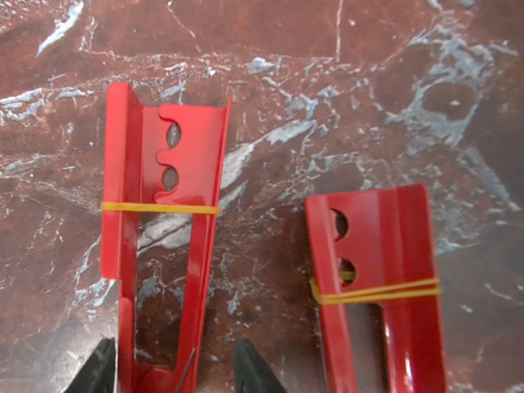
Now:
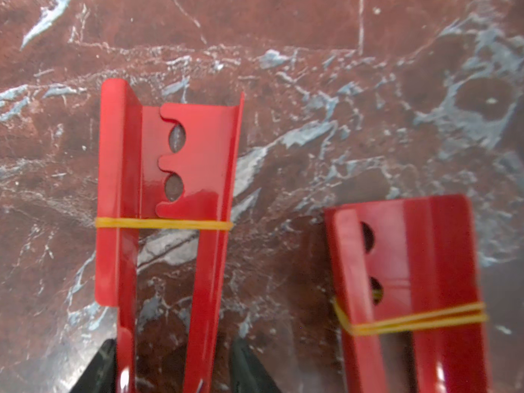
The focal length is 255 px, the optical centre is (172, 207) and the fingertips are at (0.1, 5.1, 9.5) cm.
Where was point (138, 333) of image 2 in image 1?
[138, 309]
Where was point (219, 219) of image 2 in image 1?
[210, 205]
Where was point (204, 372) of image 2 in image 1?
[195, 343]
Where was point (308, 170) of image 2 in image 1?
[290, 164]
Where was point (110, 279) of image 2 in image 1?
[114, 257]
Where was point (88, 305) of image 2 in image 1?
[94, 283]
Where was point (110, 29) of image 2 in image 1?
[115, 39]
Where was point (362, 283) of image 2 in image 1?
[331, 260]
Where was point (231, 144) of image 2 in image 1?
[221, 140]
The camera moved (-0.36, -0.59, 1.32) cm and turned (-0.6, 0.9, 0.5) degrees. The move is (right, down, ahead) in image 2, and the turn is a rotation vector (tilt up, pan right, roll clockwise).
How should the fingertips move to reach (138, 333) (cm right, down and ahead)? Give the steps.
Same point in image 1: (138, 309)
Lens distortion: small
Without the rotation = (138, 309) rotated by (0.6, -0.9, -0.5) degrees = (135, 306)
Disparity in y = 306 − 333 = -27 px
Pixels from centre = 306 − 207 = 99 px
Depth = (focal length × move down − pixels from centre × move ahead) ÷ disparity = (255 × (-0.59) − 99 × 1.32) ÷ (-27) = (-150.45 − 130.68) ÷ (-27) = -281.13 ÷ (-27) = 10.4 cm
Right of the camera ≈ -1.4 cm
Down from the camera ≈ 4.8 cm
Offset = (right, down, depth) − fingertips = (-1.4, 4.8, 10.4) − (0.1, 5.1, 9.5) = (-1.5, -0.3, 0.9) cm
Between the fingers? maybe
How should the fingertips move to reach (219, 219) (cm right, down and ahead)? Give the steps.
Same point in image 1: (210, 205)
Lens distortion: small, but non-square pixels can throw off triangulation
Estimated depth ≈ 10.1 cm
Right of the camera = (x − centre x) × depth ÷ focal length = (219 − 172) × 10.1 ÷ 255 = 1.9 cm
Down from the camera = (y − centre y) × depth ÷ focal length = (219 − 207) × 10.1 ÷ 255 = 0.5 cm
Offset = (right, down, depth) − fingertips = (1.9, 0.5, 10.1) − (0.1, 5.1, 9.5) = (1.8, -4.6, 0.6) cm
Between the fingers? no
